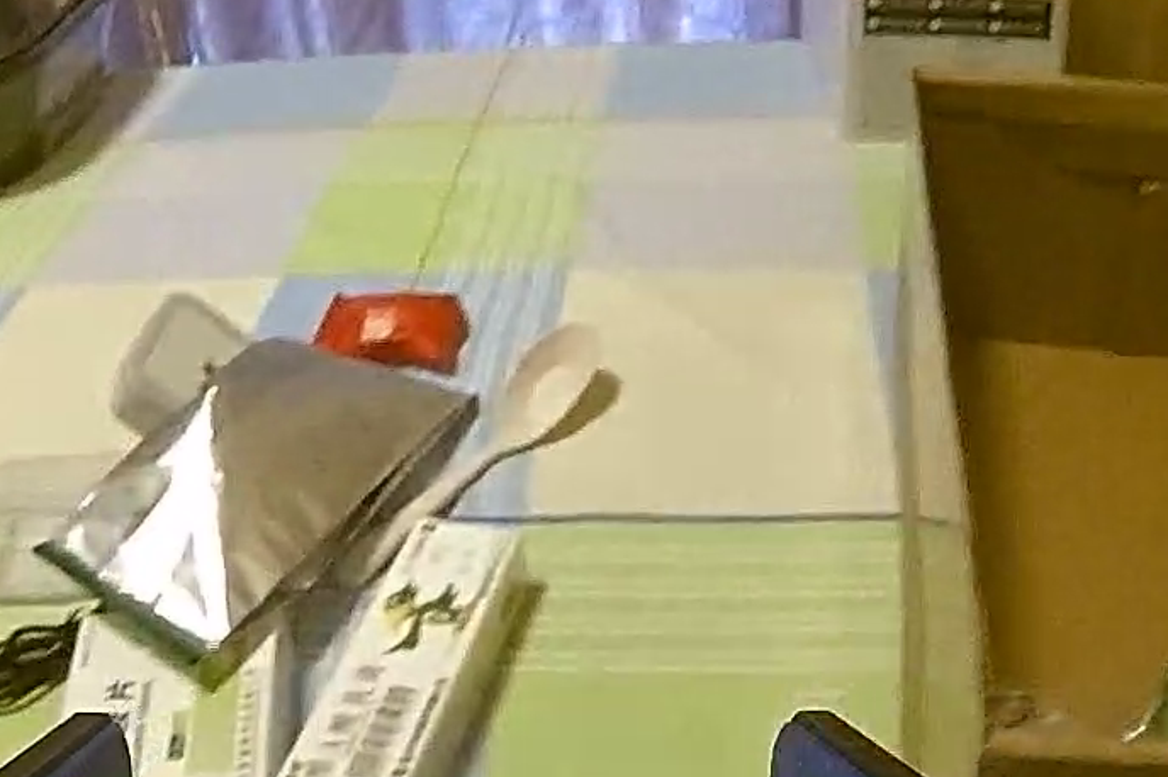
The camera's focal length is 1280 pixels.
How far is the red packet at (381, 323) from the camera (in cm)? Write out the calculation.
Real span ≈ 6.6 cm
Opposite edges: (325, 314), (465, 337)
Span in pixels = √((465 - 325)² + (337 - 314)²) = 142 px
Depth = focal length · real span / span in pixels = 1280 · 6.6 / 142 = 59.5 cm
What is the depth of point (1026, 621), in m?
0.411
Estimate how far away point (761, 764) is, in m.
0.384
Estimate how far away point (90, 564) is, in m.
0.426
